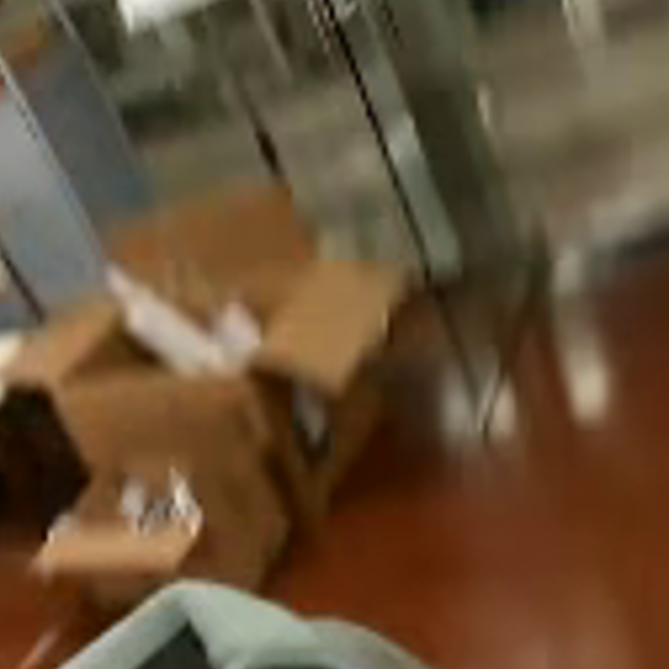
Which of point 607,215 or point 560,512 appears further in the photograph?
point 607,215

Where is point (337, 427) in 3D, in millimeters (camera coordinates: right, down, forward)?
(5, 200, 2626)

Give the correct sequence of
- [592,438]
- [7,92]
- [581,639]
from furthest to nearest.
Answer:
[7,92] → [592,438] → [581,639]

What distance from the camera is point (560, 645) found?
1950 millimetres

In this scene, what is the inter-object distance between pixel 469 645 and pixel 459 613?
0.084 m

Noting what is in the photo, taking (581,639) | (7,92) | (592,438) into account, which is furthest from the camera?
(7,92)

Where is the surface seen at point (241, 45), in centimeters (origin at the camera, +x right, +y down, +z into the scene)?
(-24.8, -76.4, 326.7)

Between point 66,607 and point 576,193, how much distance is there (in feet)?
5.684

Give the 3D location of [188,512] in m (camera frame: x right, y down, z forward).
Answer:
(-0.289, 0.353, 2.390)

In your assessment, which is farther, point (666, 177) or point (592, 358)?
point (666, 177)

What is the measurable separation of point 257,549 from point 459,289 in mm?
959

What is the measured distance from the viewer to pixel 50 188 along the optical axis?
3.044 metres

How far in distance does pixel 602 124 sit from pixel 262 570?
5.243 ft

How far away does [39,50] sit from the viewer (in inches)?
120.11

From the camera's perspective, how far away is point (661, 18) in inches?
126.12

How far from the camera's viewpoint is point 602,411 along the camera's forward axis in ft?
8.154

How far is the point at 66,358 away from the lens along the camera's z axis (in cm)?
261.0

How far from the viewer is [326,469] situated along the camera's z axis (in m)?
2.556

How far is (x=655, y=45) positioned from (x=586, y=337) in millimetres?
908

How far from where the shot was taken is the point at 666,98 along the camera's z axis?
127.89 inches

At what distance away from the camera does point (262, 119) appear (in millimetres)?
3341

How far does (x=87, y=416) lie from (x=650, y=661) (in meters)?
1.210
